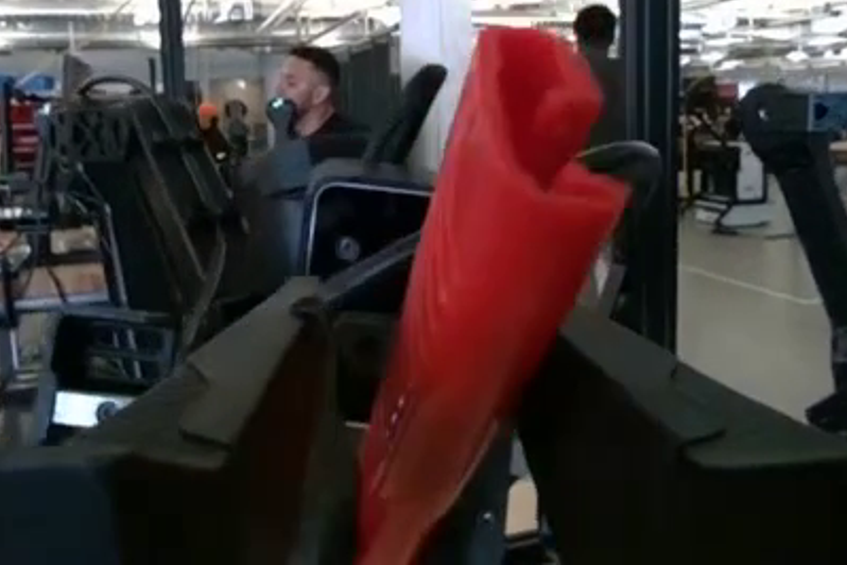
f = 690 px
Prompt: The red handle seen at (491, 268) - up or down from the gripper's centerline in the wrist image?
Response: Up.

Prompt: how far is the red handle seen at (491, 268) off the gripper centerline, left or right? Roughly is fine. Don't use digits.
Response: Right four millimetres.

